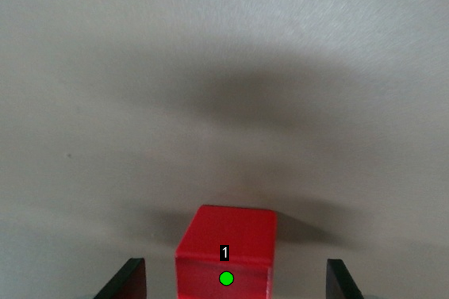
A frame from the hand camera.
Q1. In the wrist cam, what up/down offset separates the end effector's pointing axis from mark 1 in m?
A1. 0.004 meters down.

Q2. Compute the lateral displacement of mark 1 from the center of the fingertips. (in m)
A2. 0.005 meters left.

